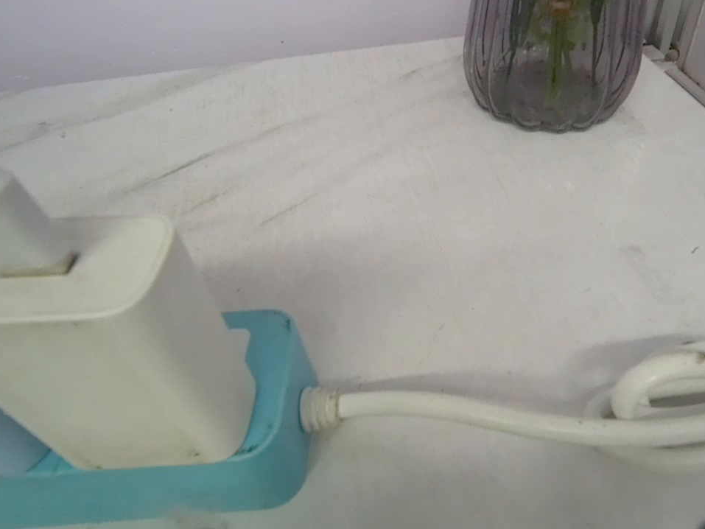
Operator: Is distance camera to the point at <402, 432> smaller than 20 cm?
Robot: Yes.
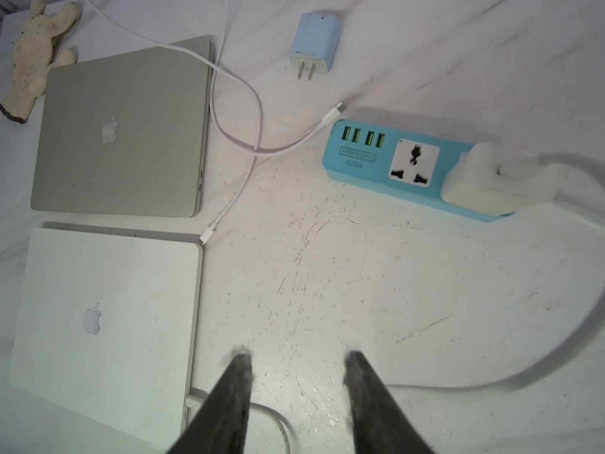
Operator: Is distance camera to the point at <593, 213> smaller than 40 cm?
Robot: Yes.
